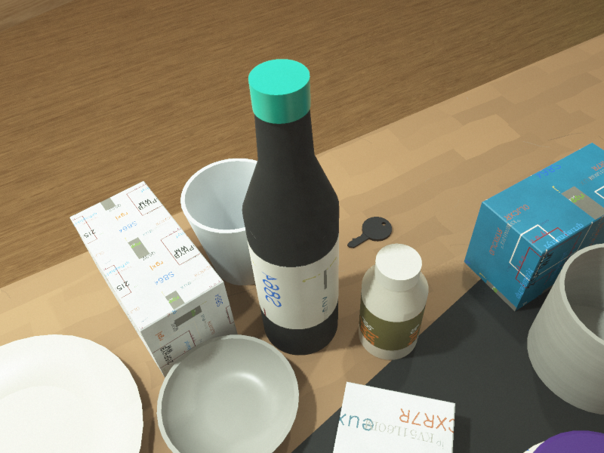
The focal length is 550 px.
1. With the spot at column 258, row 388 as zero, what's the depth of the key located at column 372, row 231, in metres?
0.094 m
2. Is the bottle located at column 291, row 214 or is the spot at column 271, row 442 the farther one from the camera?
the spot at column 271, row 442
3. Does the camera see the spot at column 314, row 170 at a greater distance than the spot at column 532, row 310?
no
